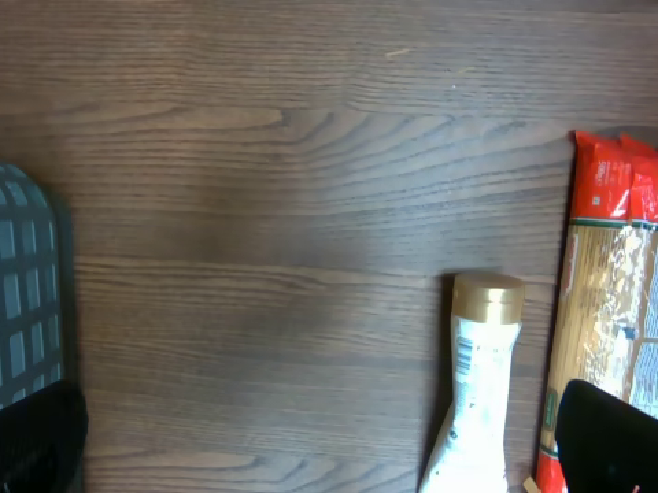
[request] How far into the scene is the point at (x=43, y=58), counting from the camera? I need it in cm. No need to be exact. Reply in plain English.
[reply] The estimated depth of the point at (x=43, y=58) from the camera is 35cm.
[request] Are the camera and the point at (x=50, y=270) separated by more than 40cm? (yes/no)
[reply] No
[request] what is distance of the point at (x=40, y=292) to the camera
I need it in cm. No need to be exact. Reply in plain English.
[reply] Seen from the camera, the point at (x=40, y=292) lies at a depth of 30cm.
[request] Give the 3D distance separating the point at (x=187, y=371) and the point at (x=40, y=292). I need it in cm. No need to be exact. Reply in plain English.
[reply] As the crow flies, the point at (x=187, y=371) to the point at (x=40, y=292) is 13cm.
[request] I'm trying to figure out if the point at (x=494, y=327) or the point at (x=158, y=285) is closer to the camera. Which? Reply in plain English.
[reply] Comparing the point at (x=494, y=327) and the point at (x=158, y=285), the smaller distance from the camera belongs to the point at (x=494, y=327).
